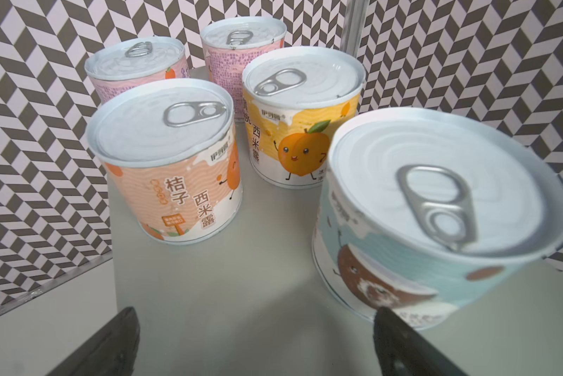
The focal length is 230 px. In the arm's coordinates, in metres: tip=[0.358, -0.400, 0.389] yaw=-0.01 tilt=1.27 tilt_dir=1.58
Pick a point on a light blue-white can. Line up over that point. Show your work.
Light blue-white can: pixel (442, 203)
Where the gripper would land: (253, 340)
Gap right in the image ≈ 0.067 m
Gap up in the image ≈ 0.020 m
Image right, in the arm's axes = (cos(yaw), sin(yaw)) = (cos(-0.01), sin(-0.01)) = (1.000, -0.010)
Image up, in the arm's axes = (-sin(yaw), cos(yaw)) = (0.010, 1.000)
Move = gap right × image right + gap up × image up = 0.067 × (1.000, -0.010) + 0.020 × (0.010, 1.000) = (0.067, 0.019) m
Goal = tip + move = (0.358, -0.400) + (0.067, 0.019) = (0.425, -0.381) m
Length of the move = √(0.067² + 0.019²) = 0.070 m
Already lined up (within 0.02 m)? 0.070 ≥ 0.02, so no
